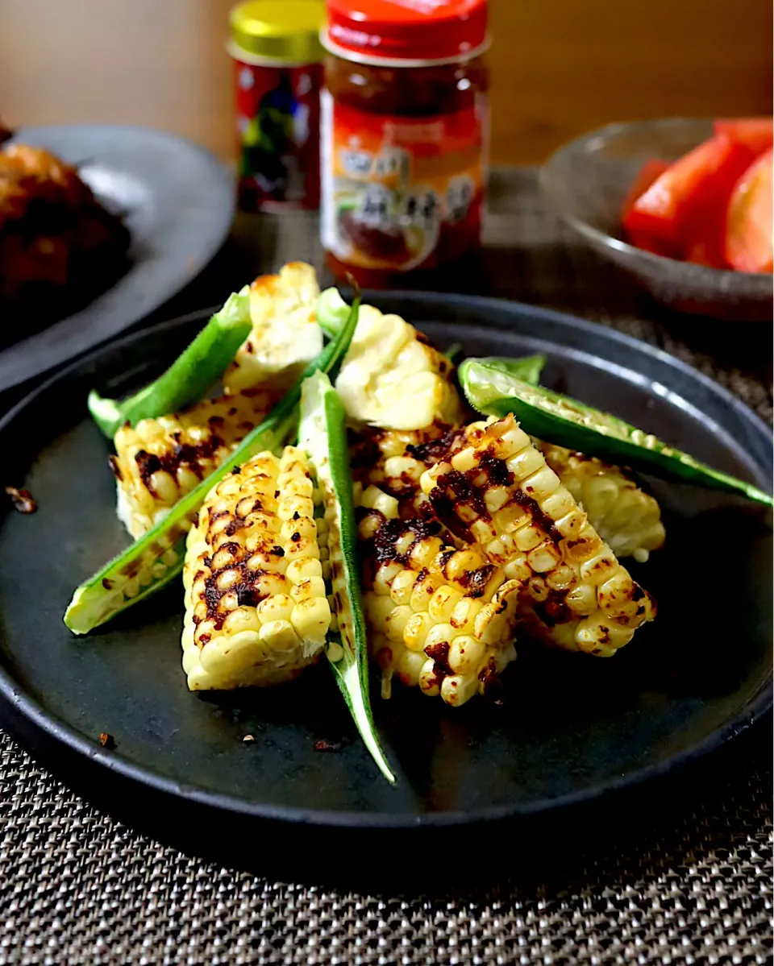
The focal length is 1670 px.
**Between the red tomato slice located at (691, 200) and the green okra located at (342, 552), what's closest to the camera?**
the green okra

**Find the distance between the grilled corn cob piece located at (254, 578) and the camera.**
approx. 16.5 inches

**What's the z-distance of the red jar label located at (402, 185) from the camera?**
approx. 22.6 inches

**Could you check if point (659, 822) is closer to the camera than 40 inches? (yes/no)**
yes

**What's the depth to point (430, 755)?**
approx. 16.2 inches

